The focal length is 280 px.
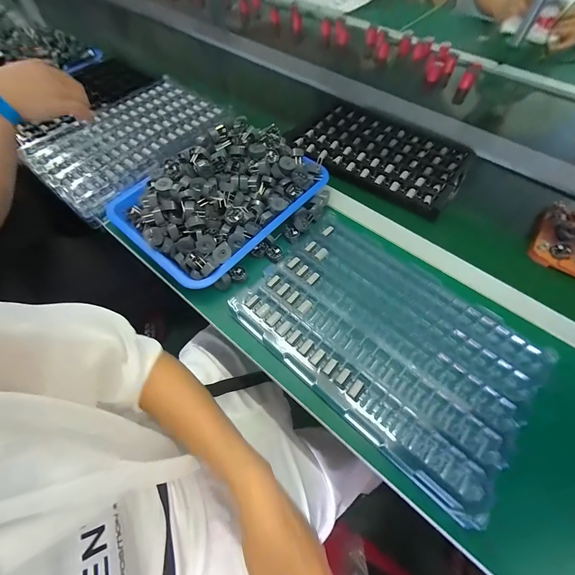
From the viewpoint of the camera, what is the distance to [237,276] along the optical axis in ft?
1.441

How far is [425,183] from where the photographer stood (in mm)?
527

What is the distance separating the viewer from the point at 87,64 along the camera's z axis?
73.7cm

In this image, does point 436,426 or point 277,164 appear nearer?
point 436,426

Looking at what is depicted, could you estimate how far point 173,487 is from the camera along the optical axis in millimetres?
315

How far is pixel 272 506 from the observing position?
0.257m

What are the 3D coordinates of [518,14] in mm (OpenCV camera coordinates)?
(627, -740, 763)

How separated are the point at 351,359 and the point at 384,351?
4.6 centimetres

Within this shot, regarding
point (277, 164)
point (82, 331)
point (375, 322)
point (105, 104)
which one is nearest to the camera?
point (82, 331)

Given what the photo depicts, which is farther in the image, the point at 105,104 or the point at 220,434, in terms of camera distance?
the point at 105,104

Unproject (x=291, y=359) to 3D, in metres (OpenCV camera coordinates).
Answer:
(0.005, 0.095, 0.368)

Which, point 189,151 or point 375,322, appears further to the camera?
point 189,151

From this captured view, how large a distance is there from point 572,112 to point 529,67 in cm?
44.2

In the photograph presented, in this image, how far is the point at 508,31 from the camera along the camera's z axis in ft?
2.626

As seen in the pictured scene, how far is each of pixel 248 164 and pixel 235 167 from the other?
0.023 m

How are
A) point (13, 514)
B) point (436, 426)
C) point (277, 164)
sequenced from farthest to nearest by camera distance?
point (277, 164), point (436, 426), point (13, 514)

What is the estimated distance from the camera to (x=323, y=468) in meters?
0.496

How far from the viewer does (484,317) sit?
1.251 feet

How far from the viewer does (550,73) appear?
0.792 meters

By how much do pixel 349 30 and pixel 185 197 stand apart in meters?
0.894

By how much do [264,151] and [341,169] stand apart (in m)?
0.158

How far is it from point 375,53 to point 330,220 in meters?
0.782

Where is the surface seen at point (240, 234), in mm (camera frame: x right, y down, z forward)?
(-77, -86, 459)
